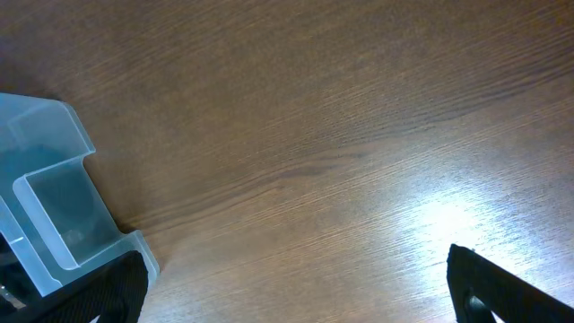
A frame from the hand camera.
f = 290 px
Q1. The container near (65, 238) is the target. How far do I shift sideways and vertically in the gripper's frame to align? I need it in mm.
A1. Left 204 millimeters and down 105 millimeters.

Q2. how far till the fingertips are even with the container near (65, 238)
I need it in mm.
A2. 139 millimeters.

